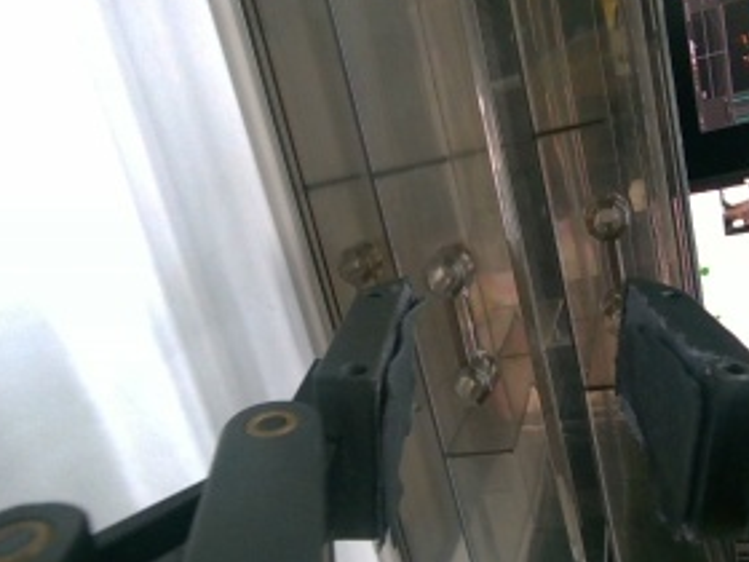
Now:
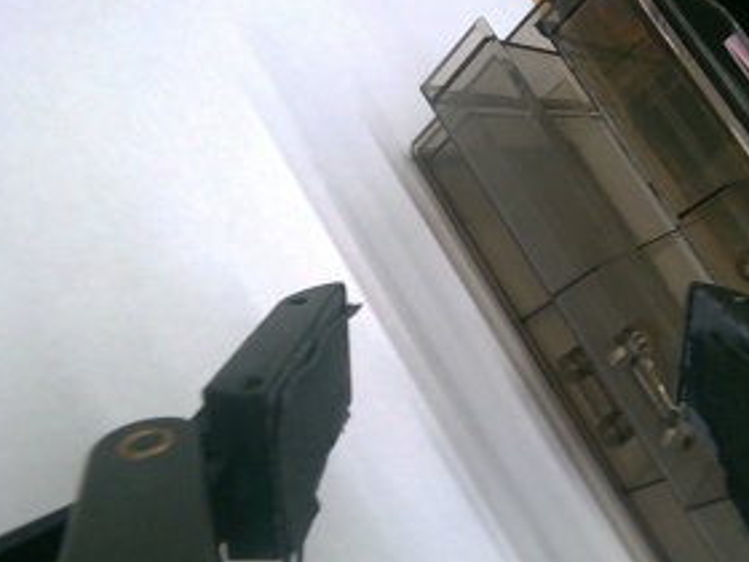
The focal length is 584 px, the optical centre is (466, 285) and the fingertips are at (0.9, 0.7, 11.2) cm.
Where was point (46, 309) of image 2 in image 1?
out of view
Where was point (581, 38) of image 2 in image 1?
out of view
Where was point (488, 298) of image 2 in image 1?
[269, 143]
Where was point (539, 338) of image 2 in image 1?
[320, 216]
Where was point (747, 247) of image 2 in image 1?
[598, 199]
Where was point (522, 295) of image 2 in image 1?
[320, 157]
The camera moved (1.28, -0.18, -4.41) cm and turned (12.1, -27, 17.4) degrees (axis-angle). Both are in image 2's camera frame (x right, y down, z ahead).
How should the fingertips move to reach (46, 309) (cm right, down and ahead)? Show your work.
Same point in image 1: out of view, so can't triangulate
Depth ~ 12.0 cm
Right of the camera = (x - centre x) * depth / focal length = (46 - 466) * 12.0 / 584 = -8.6 cm
Down from the camera = (y - centre y) * depth / focal length = (309 - 285) * 12.0 / 584 = 0.5 cm
Offset = (right, down, depth) - fingertips = (-8.6, 0.5, 12.0) - (0.9, 0.7, 11.2) = (-9.5, -0.2, 0.8) cm
Is that point where the fingertips would close? no
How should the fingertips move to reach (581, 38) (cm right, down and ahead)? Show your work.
Same point in image 1: out of view, so can't triangulate
Depth ~ 18.2 cm
Right of the camera = (x - centre x) * depth / focal length = (581 - 466) * 18.2 / 584 = 3.6 cm
Down from the camera = (y - centre y) * depth / focal length = (38 - 285) * 18.2 / 584 = -7.7 cm
Offset = (right, down, depth) - fingertips = (3.6, -7.7, 18.2) - (0.9, 0.7, 11.2) = (2.7, -8.4, 7.0) cm
Is that point where the fingertips would close? no
